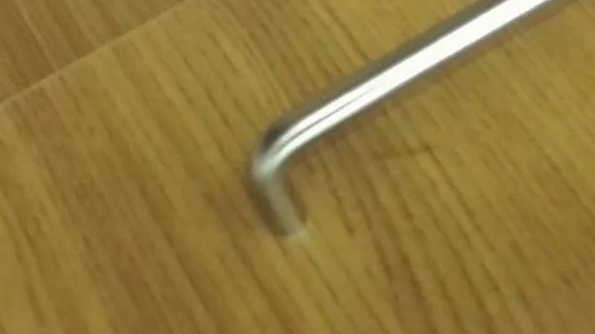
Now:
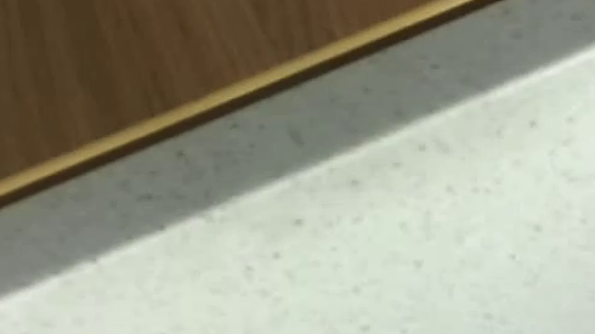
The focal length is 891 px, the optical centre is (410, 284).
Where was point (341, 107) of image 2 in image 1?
out of view
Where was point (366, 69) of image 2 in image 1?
out of view
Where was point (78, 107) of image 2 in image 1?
out of view
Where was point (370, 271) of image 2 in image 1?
out of view
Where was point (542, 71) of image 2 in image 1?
out of view
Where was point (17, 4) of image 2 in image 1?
out of view
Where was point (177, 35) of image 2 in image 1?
out of view
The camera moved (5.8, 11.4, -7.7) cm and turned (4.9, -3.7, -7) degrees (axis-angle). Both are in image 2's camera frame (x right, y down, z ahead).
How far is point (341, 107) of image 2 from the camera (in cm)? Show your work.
In image 1: out of view, so can't triangulate
Depth by eye ≈ 23.2 cm
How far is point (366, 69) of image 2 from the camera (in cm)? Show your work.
In image 1: out of view, so can't triangulate
Depth by eye ≈ 23.8 cm
